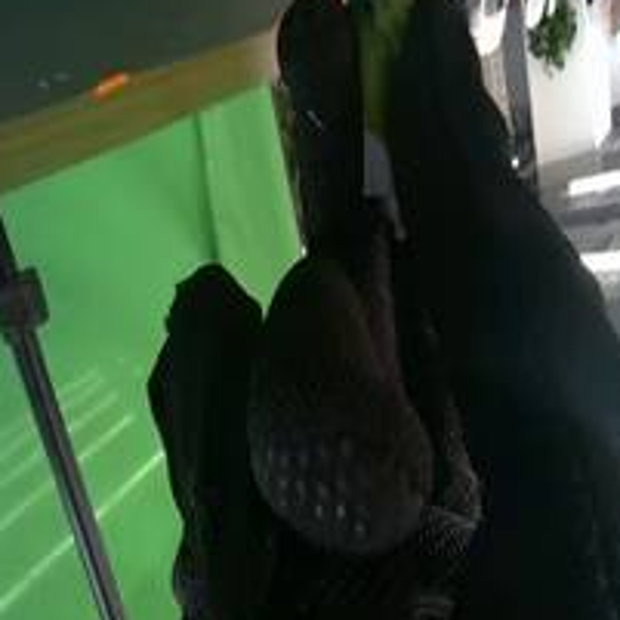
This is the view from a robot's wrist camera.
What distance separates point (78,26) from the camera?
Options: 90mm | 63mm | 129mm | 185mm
185mm
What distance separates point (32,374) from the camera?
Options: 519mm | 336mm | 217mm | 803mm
336mm
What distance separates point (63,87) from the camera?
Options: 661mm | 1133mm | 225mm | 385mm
225mm
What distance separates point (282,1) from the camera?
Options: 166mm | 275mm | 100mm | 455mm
275mm
